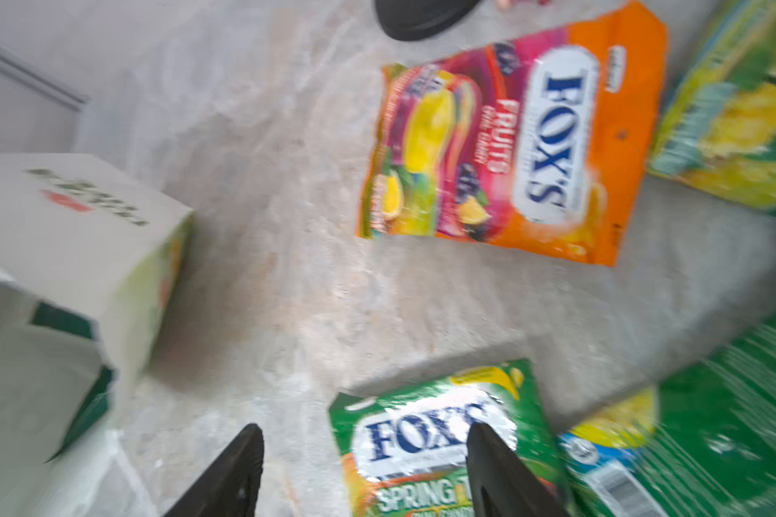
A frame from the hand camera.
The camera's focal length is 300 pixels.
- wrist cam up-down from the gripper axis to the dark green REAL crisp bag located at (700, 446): 3.0 cm down
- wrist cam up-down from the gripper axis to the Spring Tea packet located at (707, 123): 8.1 cm up
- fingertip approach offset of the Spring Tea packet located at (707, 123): 9.0 cm
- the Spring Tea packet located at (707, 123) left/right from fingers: 16.0 cm right
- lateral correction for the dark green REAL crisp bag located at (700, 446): 14.1 cm right
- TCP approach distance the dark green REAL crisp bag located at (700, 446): 1.8 cm
